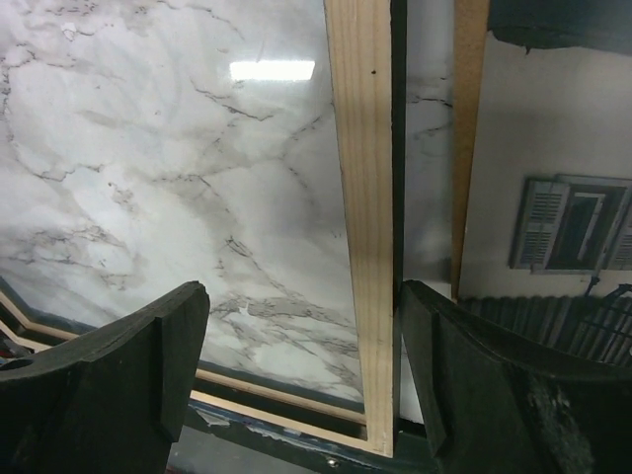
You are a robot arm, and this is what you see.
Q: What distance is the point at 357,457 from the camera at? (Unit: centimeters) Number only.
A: 29.5
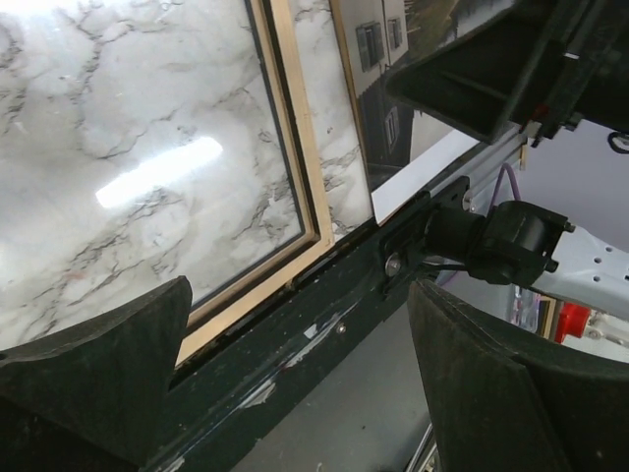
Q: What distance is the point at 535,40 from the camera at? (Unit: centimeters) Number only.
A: 18.6
